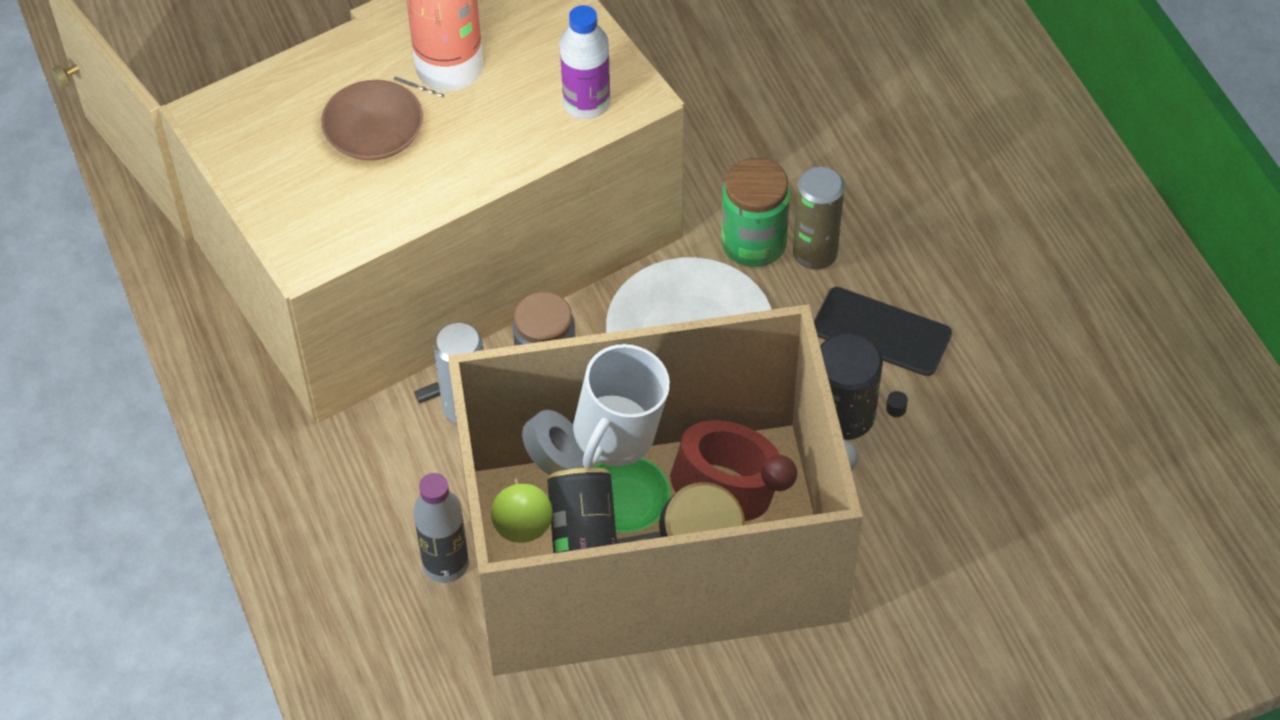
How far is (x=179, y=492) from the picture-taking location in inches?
139.73

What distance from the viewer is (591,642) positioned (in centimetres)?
245.0

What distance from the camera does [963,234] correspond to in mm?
2795

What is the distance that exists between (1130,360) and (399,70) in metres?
0.889

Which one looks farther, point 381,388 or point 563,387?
point 381,388

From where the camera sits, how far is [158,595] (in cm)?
345.1

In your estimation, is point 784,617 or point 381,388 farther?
point 381,388

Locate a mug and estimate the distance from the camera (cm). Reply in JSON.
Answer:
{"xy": [620, 405], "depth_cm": 247.4}

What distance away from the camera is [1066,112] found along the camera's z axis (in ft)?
9.508

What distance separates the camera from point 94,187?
9.338 feet

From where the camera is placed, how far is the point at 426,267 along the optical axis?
255.1 cm

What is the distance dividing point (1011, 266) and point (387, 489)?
77.3 centimetres

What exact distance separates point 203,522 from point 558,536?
1260 millimetres

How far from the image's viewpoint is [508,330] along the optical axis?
2723 millimetres

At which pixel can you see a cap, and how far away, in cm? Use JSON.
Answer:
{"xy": [896, 404], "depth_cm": 263.8}

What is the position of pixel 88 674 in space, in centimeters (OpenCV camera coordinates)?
(-78.8, 44.9, 338.1)

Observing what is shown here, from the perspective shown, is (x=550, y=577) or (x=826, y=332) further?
(x=826, y=332)

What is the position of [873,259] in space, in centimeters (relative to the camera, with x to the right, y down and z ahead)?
(27.4, -11.8, 277.5)

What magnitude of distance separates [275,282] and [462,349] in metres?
0.216
